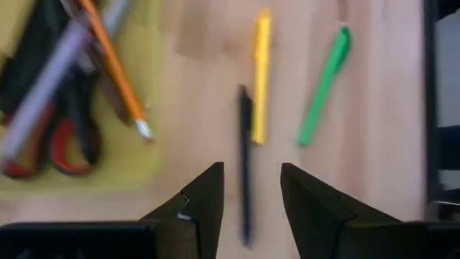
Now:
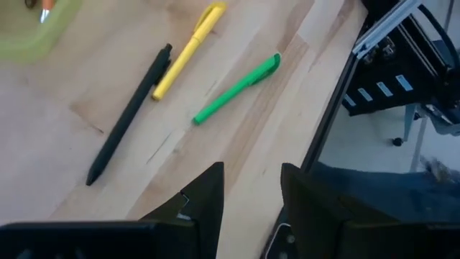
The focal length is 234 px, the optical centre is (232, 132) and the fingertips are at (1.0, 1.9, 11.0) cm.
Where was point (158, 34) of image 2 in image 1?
[227, 81]
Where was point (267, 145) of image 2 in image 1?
[378, 127]
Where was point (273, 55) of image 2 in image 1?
[341, 31]
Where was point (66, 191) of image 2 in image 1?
out of view
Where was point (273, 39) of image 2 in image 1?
[331, 14]
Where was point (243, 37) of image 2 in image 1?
[302, 31]
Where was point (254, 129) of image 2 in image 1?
[359, 119]
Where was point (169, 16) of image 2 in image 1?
[228, 56]
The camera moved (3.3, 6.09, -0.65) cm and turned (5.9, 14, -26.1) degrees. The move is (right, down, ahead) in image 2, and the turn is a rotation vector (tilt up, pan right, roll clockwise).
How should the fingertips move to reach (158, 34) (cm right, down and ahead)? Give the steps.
Same point in image 1: (227, 81)
Lens distortion: small
With the camera's turn undone = (227, 81) rotated by (-5.9, -14, 26.1) degrees = (189, 94)
Parallax in y = 94 - 34 = 60 px
Pixels from centre = 94 - 132 = -38 px
Depth = (focal length * move down - pixels from centre * move ahead) / parallax = (234 * 6.09 - (-38) * (-0.65)) / 60 = (1425.06 - 24.7) / 60 = 1400.36 / 60 = 23.3 cm
Right of the camera = (x - centre x) * depth / focal length = (158 - 232) * 23.3 / 234 = -7.4 cm
Down from the camera = (y - centre y) * depth / focal length = (34 - 132) * 23.3 / 234 = -9.8 cm
From the fingertips = (right, down, depth) - fingertips = (-7.4, -9.8, 23.3) - (1.0, 1.9, 11.0) = (-8.4, -11.7, 12.3) cm
Between the fingers? no
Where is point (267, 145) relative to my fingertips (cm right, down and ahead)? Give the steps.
Same point in image 1: (378, 127)
Lens distortion: small
With the camera's turn undone = (378, 127) rotated by (-5.9, -14, 26.1) degrees = (295, 197)
Parallax in y = 197 - 145 = 52 px
Pixels from centre = 197 - 132 = 65 px
Depth = (focal length * move down - pixels from centre * move ahead) / parallax = (234 * 6.09 - 65 * (-0.65)) / 52 = (1425.06 - (-42.25)) / 52 = 1467.31 / 52 = 28.2 cm
Right of the camera = (x - centre x) * depth / focal length = (267 - 232) * 28.2 / 234 = 4.2 cm
Down from the camera = (y - centre y) * depth / focal length = (145 - 132) * 28.2 / 234 = 1.6 cm
From the fingertips = (right, down, depth) - fingertips = (4.2, 1.6, 28.2) - (1.0, 1.9, 11.0) = (3.2, -0.3, 17.2) cm
Between the fingers? no
